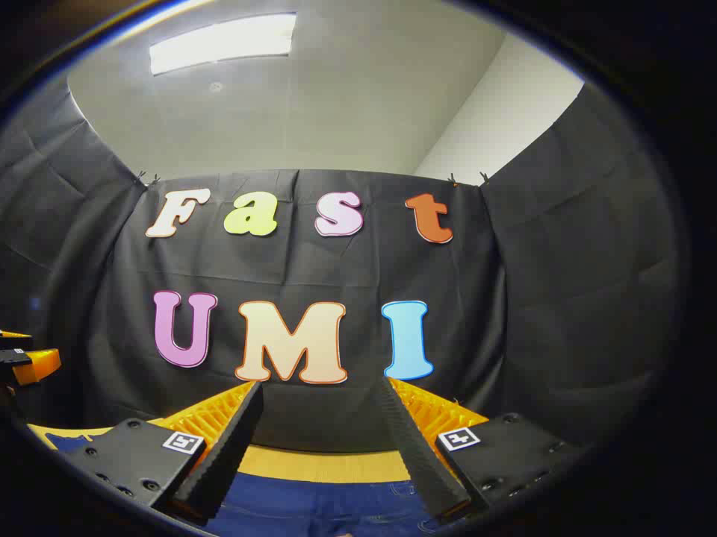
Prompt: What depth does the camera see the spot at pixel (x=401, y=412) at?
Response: 101 millimeters

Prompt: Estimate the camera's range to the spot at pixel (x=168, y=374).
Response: 542 millimeters

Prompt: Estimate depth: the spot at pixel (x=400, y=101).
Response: 1264 millimeters

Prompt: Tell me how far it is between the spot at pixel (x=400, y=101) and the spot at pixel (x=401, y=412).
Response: 1859 millimeters

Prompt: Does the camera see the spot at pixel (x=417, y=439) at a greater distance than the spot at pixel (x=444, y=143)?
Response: No

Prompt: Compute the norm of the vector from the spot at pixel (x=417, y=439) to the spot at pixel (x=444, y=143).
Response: 1982 millimeters

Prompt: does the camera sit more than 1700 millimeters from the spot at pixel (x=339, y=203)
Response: No

